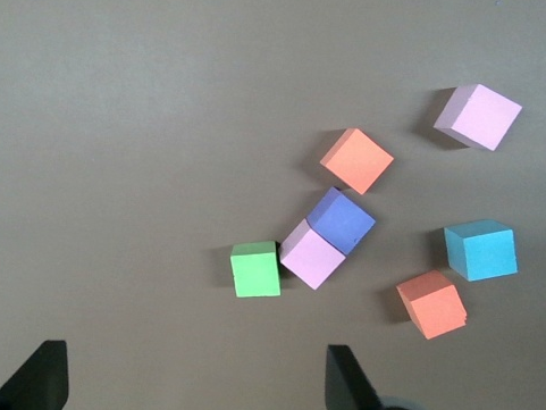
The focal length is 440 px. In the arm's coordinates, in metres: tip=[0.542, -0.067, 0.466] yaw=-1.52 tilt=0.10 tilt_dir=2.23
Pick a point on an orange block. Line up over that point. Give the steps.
Orange block: pixel (355, 159)
Where the gripper would land: (244, 196)
Gap right in the image: about 0.142 m
Gap up in the image: about 0.054 m
Image right, in the arm's axes = (cos(yaw), sin(yaw)) = (cos(-1.52), sin(-1.52)) = (0.051, -0.999)
Image up, in the arm's axes = (-sin(yaw), cos(yaw)) = (0.999, 0.051)
Move = gap right * image right + gap up * image up = 0.142 * (0.051, -0.999) + 0.054 * (0.999, 0.051) = (0.061, -0.139) m
New position = tip + move = (0.542, -0.067) + (0.061, -0.139) = (0.603, -0.206) m
Distance to move = sqrt(0.061^2 + (-0.139)^2) = 0.152 m
Lined up before the move (within 0.02 m)? 0.152 >= 0.02, so no
